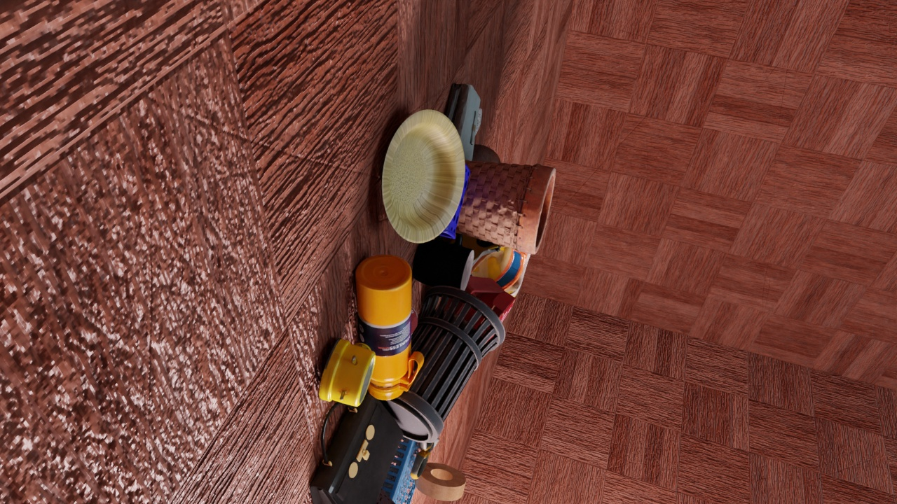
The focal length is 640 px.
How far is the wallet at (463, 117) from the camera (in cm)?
114.4
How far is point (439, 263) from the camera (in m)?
1.135
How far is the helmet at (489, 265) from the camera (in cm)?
139.6
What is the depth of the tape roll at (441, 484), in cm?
120.9
